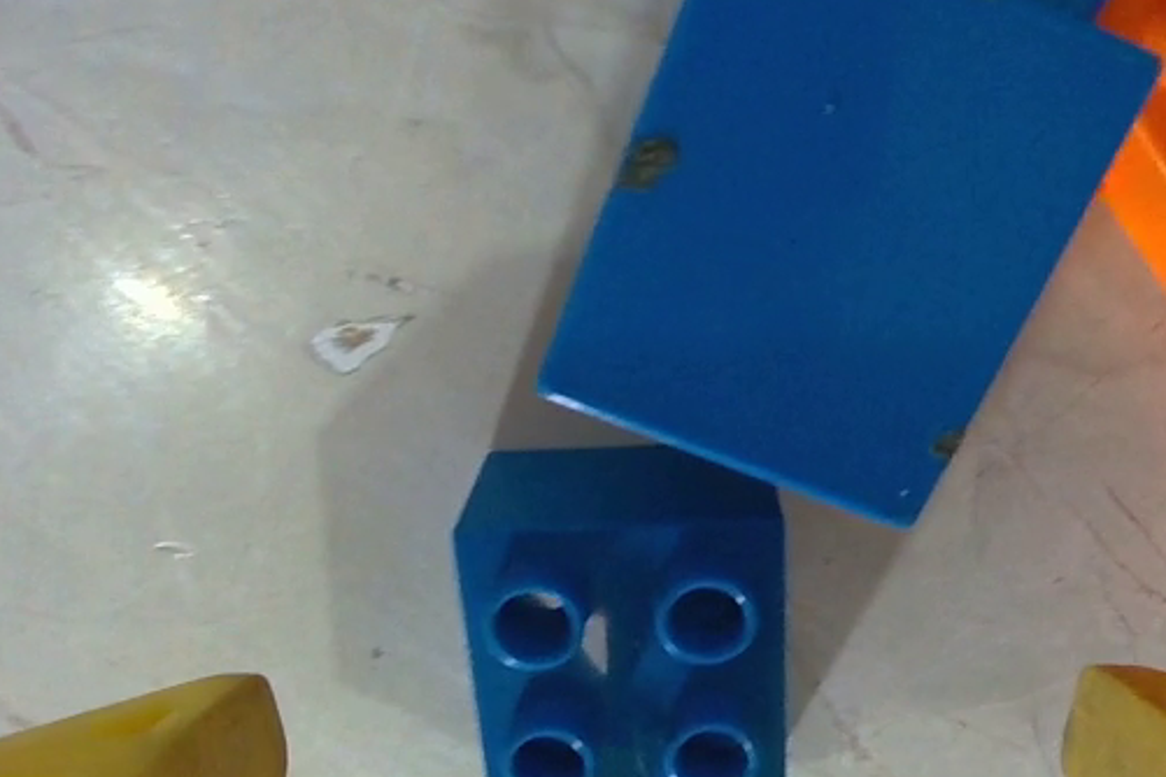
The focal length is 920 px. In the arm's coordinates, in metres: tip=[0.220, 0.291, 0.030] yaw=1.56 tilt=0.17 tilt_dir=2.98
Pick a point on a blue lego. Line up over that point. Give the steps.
Blue lego: pixel (638, 764)
Where the gripper would land: (671, 721)
Gap right in the image ≈ -0.003 m
Gap up in the image ≈ -0.004 m
Image right, in the arm's axes = (cos(yaw), sin(yaw)) = (cos(1.56), sin(1.56)) = (0.011, 1.000)
Image up, in the arm's axes = (-sin(yaw), cos(yaw)) = (-1.000, 0.011)
Move = gap right × image right + gap up × image up = -0.003 × (0.011, 1.000) + (-0.004) × (-1.000, 0.011) = (0.004, -0.003) m
New position = tip + move = (0.220, 0.291) + (0.004, -0.003) = (0.224, 0.288) m
Length of the move = √(0.004² + (-0.003)²) = 0.005 m
Lined up to begin with (within 0.02 m)? 0.005 < 0.02, so yes
